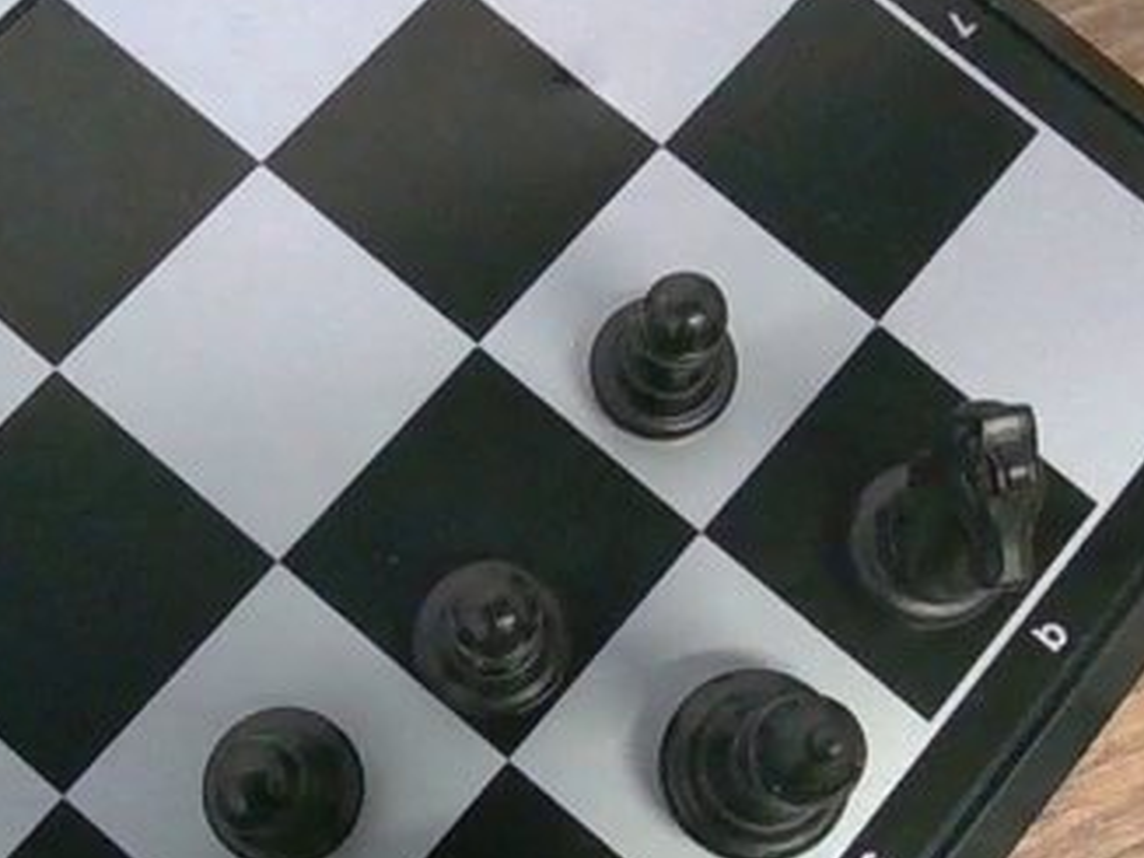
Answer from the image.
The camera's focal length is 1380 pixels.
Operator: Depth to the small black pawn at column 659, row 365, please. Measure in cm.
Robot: 13.8 cm.
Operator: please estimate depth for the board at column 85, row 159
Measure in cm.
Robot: 14.9 cm.
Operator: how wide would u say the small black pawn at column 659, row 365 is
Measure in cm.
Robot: 1.5 cm.
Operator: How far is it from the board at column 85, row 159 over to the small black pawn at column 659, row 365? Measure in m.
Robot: 0.068 m.
